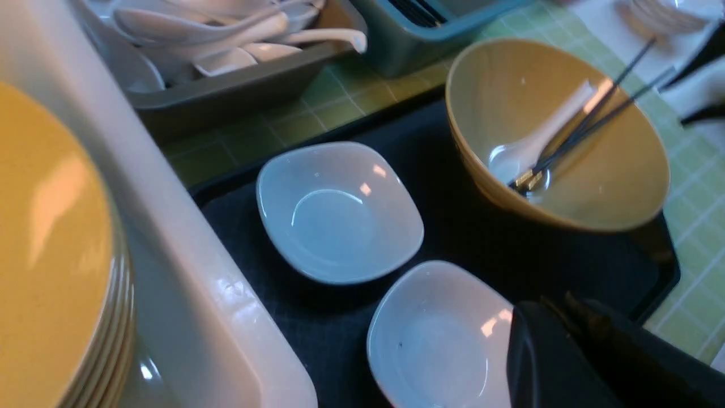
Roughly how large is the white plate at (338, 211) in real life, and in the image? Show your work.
True span: about 12.3 cm
Opposite edges: (305, 148), (371, 279)
Span in pixels = sqrt((371 - 305)^2 + (279 - 148)^2) = 147 px
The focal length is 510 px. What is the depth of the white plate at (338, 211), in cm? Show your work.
Depth = focal length * true span / span in pixels = 510 * 12.3 / 147 = 42.7 cm
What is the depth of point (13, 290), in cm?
20.8
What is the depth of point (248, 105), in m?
0.45
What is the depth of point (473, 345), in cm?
39.9
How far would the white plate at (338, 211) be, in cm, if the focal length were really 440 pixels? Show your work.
Depth = focal length * true span / span in pixels = 440 * 12.3 / 147 = 36.8 cm
